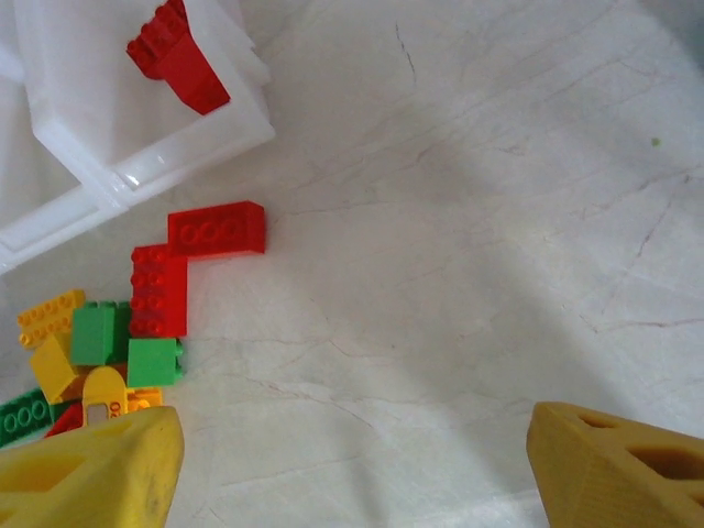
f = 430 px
Would you disagree or agree that, from the camera's view, the green brick near (25,415) is not on the gripper's right? Answer: Agree.
If something were placed exactly halfway between the red lego near (231,230) and the green block near (101,325), would it appear to the right of the red lego near (231,230)? Answer: No.
Using screen coordinates where y increases downward, is the dy needed to move a cursor from the green block near (101,325) to the green brick near (25,415) positive or negative? Answer: Positive.
Relative to the green block near (101,325), does the gripper go toward or away from it when sliding slightly right in the camera's view? Answer: Away from.
Would packing the red lego near (231,230) away shrink the tally of items right of the gripper in the camera's view? Answer: No.
